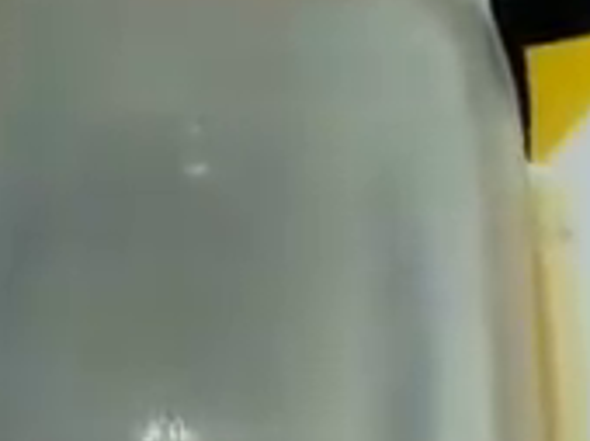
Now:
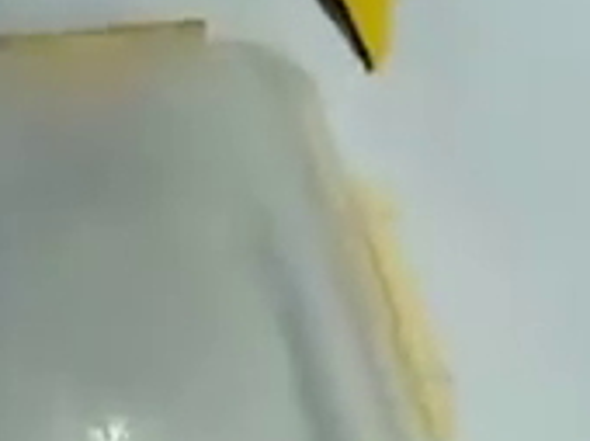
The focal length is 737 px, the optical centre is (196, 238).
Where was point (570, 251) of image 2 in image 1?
out of view
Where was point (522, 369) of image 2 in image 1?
out of view
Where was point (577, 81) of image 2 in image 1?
out of view
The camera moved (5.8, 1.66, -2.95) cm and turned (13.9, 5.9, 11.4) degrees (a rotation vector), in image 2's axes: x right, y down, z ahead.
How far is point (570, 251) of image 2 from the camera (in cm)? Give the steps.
In image 1: out of view, so can't triangulate
Depth ≈ 25.2 cm
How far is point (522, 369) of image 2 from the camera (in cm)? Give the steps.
In image 1: out of view, so can't triangulate
Depth ≈ 22.1 cm
